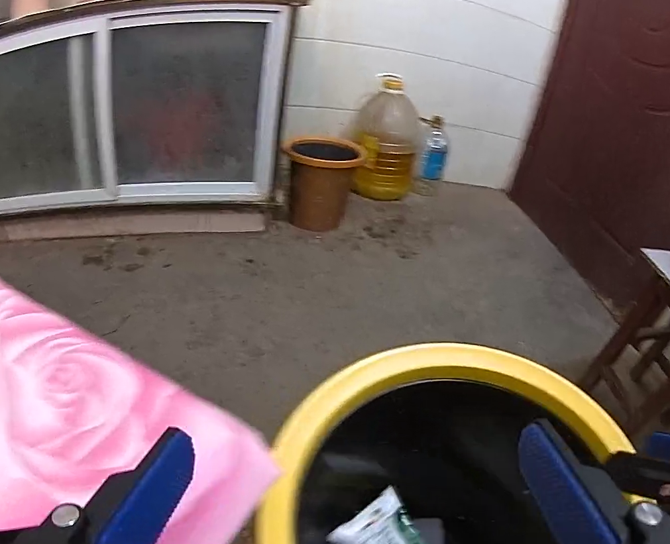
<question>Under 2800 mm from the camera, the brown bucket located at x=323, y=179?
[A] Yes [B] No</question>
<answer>[A] Yes</answer>
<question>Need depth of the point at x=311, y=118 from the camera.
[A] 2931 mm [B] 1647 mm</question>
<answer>[B] 1647 mm</answer>
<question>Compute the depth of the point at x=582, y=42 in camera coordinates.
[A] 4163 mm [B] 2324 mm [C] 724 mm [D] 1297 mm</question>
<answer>[D] 1297 mm</answer>
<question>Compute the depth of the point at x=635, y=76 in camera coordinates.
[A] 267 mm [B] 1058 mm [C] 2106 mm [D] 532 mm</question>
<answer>[B] 1058 mm</answer>
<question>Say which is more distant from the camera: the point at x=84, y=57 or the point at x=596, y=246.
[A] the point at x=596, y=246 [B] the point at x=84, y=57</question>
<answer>[A] the point at x=596, y=246</answer>
